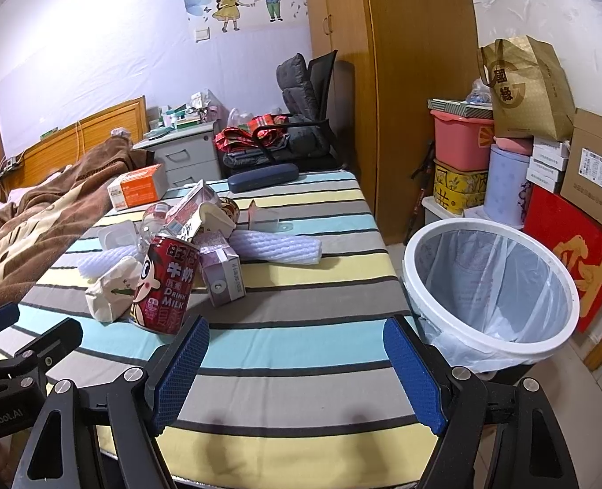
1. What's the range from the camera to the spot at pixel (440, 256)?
35.4 cm
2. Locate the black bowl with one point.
black bowl not found
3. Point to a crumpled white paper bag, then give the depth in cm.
(113, 287), 25.3 cm
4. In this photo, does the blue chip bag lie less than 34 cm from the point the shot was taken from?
not in view
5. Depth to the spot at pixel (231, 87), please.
137.7 cm
